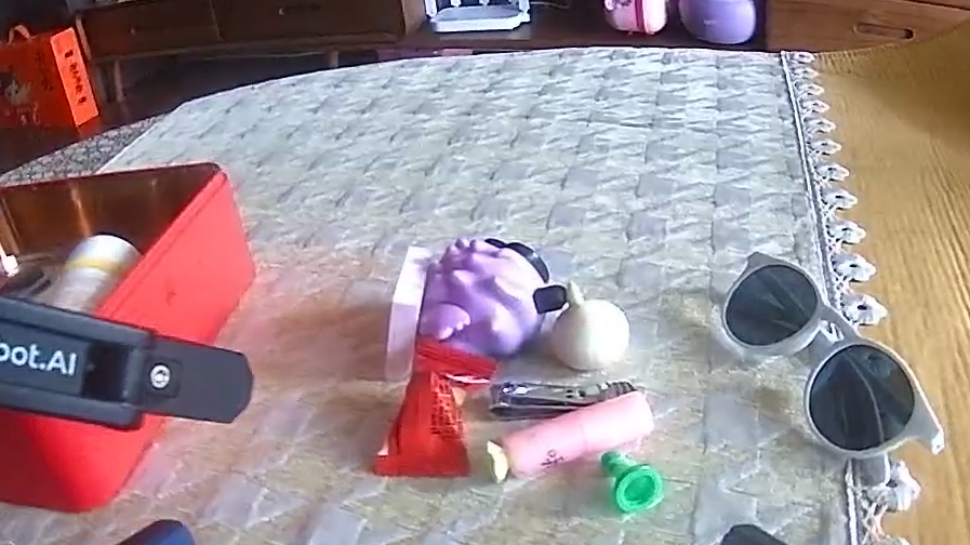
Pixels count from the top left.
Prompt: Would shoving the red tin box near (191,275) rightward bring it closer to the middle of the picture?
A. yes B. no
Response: A. yes

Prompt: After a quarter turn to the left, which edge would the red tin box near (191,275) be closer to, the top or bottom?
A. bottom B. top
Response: A. bottom

